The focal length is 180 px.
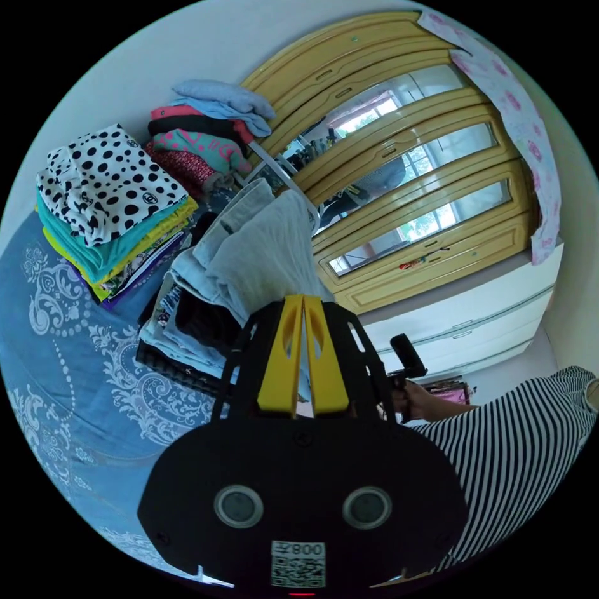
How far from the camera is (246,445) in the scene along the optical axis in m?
0.04

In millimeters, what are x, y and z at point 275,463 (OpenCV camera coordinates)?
(-7, 48, 39)

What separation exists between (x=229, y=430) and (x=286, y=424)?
0.02 meters

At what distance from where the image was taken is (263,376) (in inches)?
2.81

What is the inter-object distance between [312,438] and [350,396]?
0.97 inches

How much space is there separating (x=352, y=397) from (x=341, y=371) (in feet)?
0.04

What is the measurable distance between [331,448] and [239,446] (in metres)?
0.03

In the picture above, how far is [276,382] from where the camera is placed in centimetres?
7.0

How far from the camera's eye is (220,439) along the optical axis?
4.4 centimetres

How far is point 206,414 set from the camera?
578mm

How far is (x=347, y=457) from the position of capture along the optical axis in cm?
3.9

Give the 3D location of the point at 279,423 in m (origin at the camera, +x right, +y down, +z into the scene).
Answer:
(-0.007, 0.040, 0.050)

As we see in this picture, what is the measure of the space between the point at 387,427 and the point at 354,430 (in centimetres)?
1.2

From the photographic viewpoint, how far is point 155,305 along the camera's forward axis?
39.2 cm

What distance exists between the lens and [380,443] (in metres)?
0.04

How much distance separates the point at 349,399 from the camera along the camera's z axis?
6.2 cm

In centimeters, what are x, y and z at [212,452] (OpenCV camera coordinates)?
(-2.8, 4.8, 3.9)
